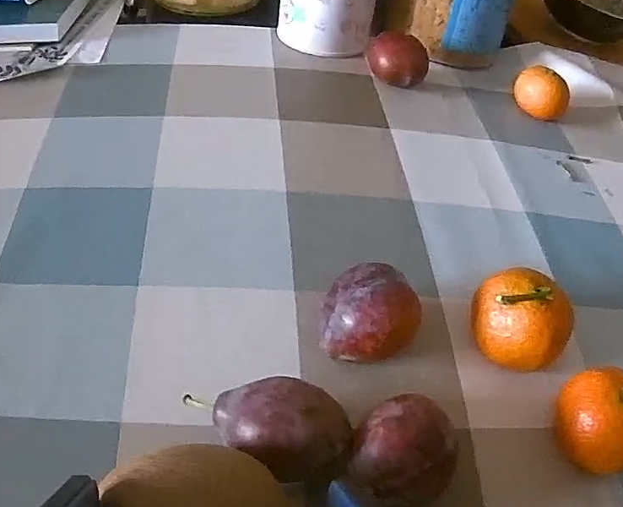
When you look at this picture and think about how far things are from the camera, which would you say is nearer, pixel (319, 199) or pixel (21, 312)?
pixel (21, 312)
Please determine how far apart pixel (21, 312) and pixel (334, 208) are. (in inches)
5.9 inches
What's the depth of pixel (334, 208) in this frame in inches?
11.9 inches
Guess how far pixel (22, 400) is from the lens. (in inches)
8.1 inches
